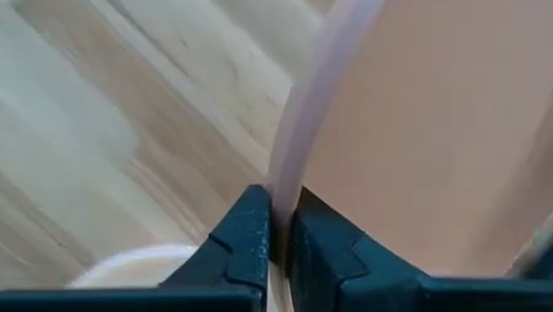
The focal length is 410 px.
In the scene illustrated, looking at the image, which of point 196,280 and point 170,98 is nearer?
point 196,280

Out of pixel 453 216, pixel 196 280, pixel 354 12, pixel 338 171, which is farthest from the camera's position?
pixel 453 216

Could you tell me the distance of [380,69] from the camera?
4.69 inches

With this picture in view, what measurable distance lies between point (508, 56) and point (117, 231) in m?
0.228

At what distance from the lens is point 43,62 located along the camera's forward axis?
24.0 centimetres

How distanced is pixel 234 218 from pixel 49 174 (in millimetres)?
210

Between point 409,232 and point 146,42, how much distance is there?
0.190m

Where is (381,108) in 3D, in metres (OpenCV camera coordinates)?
(0.031, -0.014, 0.126)

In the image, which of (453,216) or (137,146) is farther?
(137,146)

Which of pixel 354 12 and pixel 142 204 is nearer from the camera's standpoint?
pixel 354 12

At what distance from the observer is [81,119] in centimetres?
24.7

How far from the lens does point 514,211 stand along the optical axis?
0.190 meters

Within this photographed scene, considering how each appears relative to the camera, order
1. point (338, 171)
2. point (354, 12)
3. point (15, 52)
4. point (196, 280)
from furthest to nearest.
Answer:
point (15, 52), point (338, 171), point (354, 12), point (196, 280)

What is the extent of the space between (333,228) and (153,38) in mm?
213

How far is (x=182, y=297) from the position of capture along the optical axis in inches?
1.37

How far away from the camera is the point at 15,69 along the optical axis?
0.237 metres

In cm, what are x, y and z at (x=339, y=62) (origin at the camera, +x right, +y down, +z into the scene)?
(1.3, -2.0, 8.9)

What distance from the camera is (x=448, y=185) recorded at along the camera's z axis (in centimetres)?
16.2

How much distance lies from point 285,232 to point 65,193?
20.6cm

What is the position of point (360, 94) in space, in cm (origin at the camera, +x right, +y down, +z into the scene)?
(2.4, -1.8, 11.9)

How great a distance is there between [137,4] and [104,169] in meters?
0.107

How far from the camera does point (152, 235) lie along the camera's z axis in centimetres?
26.1

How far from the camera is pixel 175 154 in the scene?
0.855 feet
